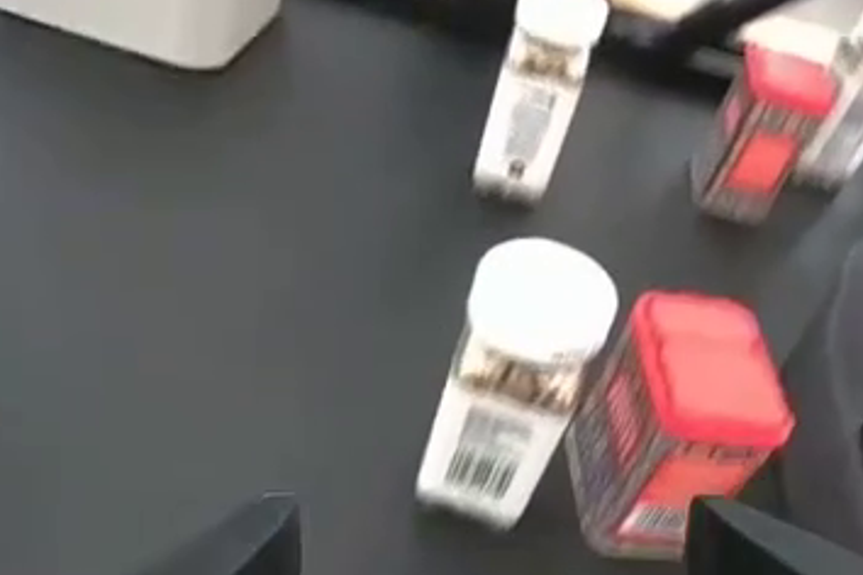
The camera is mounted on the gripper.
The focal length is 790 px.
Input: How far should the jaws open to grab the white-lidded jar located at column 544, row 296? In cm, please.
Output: 4.1
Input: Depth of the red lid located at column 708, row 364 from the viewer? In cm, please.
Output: 27.5
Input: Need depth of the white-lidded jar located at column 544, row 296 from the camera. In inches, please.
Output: 9.6
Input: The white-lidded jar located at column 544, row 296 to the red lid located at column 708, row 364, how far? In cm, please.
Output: 7.1
